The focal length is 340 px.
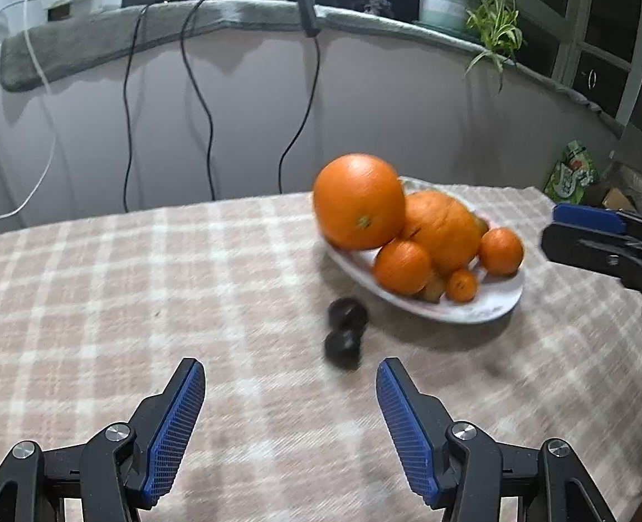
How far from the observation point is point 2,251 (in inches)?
8.46

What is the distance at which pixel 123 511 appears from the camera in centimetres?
4.3

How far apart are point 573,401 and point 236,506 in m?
0.245

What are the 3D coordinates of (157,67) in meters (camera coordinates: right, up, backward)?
(-0.202, 0.252, -0.351)

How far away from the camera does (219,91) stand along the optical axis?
40.9 centimetres

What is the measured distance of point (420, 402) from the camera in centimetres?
8.6

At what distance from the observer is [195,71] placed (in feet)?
1.234

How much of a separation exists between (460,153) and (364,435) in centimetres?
61.2

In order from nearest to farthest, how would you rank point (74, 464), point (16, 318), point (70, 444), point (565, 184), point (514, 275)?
point (74, 464)
point (70, 444)
point (16, 318)
point (514, 275)
point (565, 184)

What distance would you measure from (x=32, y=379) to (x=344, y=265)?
0.218m

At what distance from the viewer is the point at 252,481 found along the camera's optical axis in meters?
0.139

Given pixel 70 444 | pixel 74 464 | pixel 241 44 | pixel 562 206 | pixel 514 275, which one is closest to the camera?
pixel 74 464

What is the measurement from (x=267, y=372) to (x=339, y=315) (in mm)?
55

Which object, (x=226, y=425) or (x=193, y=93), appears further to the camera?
(x=193, y=93)

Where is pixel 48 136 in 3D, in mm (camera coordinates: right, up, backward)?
(-367, 178, -337)

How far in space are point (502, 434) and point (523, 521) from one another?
148 millimetres

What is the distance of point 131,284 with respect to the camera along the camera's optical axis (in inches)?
8.66

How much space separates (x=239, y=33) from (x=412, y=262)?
1.206 feet

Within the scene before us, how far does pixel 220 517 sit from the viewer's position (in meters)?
0.121

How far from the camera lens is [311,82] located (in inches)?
17.52

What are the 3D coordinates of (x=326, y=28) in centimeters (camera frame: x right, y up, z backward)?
(1.5, 32.0, -39.4)

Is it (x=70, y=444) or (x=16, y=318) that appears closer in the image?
(x=70, y=444)
